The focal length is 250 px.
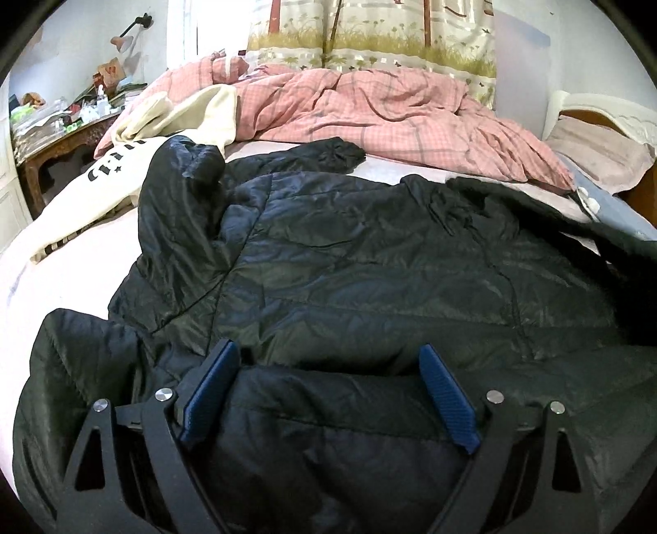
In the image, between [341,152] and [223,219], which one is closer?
[223,219]

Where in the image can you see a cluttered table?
(53,143)

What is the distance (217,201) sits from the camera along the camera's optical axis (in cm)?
18.9

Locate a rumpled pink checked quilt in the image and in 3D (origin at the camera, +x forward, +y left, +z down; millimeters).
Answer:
(390, 107), at (540, -168, -438)

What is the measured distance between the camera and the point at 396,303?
0.149 m

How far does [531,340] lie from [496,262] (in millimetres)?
88

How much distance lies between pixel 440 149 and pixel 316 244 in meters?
0.396

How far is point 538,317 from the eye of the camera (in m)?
0.140

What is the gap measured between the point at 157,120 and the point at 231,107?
17.2 centimetres

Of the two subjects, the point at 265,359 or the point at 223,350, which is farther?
the point at 265,359

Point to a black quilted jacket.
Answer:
[369, 255]

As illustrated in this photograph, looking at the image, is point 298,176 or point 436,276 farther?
point 298,176

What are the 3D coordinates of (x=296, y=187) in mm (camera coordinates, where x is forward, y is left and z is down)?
(222, 28, -81)

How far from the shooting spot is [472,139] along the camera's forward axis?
1.420 ft

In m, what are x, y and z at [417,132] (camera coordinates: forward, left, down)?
(0.437, -0.188, -0.293)

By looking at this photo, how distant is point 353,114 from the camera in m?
0.491

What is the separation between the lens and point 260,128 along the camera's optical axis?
1.781 ft

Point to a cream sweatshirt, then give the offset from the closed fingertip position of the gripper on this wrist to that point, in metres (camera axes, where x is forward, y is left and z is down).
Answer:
(122, 164), offset (0.173, 0.359, -0.230)

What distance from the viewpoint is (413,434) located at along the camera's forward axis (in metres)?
0.075

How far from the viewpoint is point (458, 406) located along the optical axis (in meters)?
0.069

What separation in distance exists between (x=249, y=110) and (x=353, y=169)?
33.1cm
